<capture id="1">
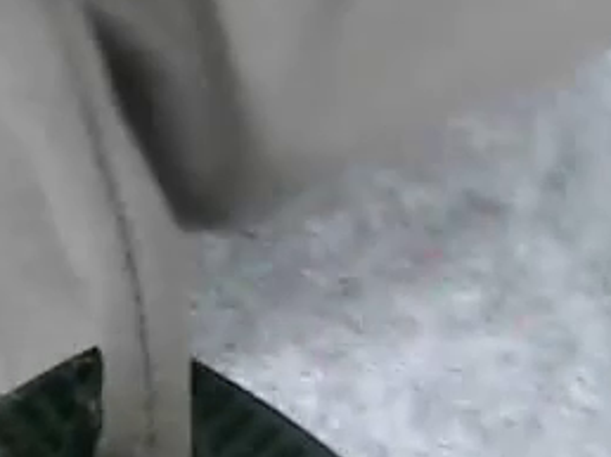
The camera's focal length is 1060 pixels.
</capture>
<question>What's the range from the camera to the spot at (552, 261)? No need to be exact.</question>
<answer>About 19 centimetres</answer>
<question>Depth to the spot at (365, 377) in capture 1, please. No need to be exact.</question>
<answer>About 21 centimetres</answer>
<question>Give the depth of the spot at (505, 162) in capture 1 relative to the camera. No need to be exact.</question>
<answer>About 18 centimetres</answer>
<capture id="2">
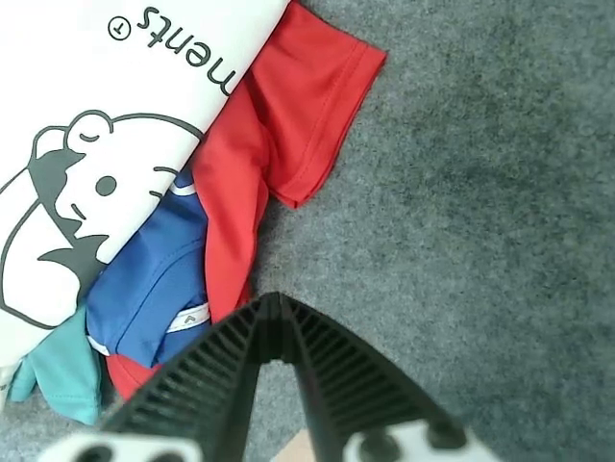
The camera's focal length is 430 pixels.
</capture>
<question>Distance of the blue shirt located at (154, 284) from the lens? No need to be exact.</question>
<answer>About 23 centimetres</answer>
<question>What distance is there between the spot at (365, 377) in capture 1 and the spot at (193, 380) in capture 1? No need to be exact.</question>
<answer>About 8 centimetres</answer>
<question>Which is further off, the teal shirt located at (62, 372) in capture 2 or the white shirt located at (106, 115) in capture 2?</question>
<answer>The teal shirt</answer>
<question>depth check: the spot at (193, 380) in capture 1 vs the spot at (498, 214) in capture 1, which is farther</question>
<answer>The spot at (498, 214) in capture 1</answer>
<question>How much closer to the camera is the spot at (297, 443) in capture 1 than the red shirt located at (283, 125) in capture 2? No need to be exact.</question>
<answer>13 centimetres</answer>
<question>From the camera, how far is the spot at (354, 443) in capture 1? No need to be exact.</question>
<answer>About 21 centimetres</answer>
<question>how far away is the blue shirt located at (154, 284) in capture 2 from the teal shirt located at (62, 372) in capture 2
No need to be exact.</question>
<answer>About 9 centimetres</answer>
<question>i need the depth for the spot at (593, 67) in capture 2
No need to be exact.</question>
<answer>About 24 centimetres</answer>
